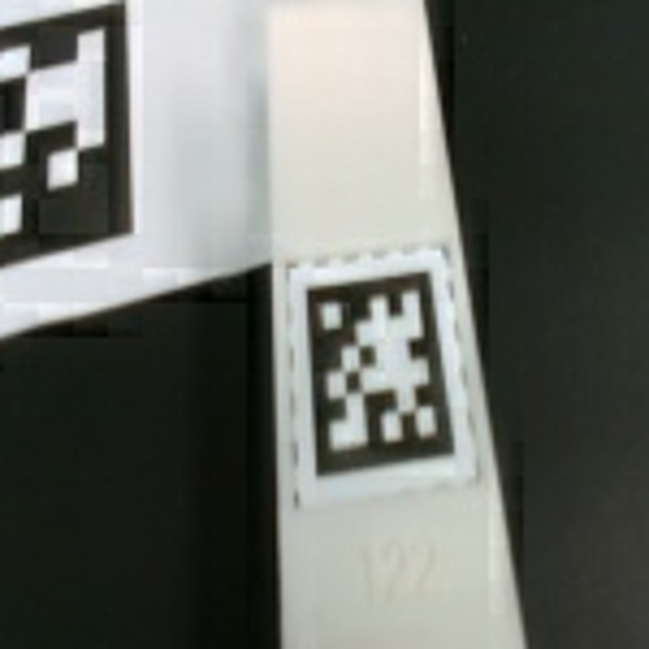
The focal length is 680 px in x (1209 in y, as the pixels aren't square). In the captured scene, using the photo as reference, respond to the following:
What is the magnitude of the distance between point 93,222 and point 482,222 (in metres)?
0.087

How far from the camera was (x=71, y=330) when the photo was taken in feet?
0.471

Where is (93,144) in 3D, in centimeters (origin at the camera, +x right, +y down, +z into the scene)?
(-5.4, -2.4, 16.4)

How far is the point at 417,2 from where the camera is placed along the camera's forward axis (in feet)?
0.437

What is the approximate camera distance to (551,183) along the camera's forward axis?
0.156 metres

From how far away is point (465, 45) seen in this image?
0.574ft

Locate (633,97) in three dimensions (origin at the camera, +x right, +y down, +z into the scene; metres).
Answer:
(0.076, -0.031, 0.166)

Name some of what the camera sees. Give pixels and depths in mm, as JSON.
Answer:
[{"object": "marker board", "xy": [19, 106], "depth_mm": 170}]

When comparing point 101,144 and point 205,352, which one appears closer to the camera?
point 205,352

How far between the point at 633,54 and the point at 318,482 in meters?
0.122

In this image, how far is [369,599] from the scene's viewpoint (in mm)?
88

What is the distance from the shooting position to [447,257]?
0.358ft

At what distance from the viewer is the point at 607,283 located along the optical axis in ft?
0.473

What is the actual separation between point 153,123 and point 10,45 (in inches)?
1.66

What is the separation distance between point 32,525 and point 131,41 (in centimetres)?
8.0

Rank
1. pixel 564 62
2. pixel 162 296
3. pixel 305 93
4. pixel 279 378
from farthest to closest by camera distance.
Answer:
pixel 564 62 → pixel 162 296 → pixel 305 93 → pixel 279 378

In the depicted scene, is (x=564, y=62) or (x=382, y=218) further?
(x=564, y=62)

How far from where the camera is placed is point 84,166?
0.162 m
